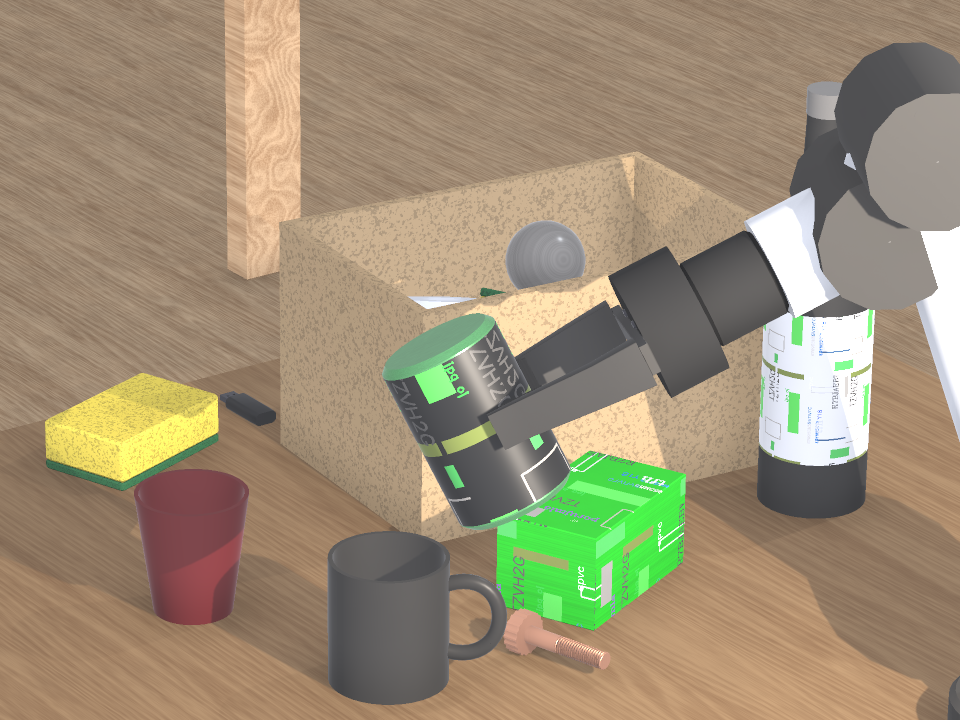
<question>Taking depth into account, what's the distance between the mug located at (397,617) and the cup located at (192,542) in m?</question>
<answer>0.17</answer>
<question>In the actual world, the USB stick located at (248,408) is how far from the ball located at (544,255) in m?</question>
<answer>0.26</answer>
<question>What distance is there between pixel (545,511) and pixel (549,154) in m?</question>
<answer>2.85</answer>
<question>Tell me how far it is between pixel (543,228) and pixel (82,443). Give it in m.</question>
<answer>0.36</answer>
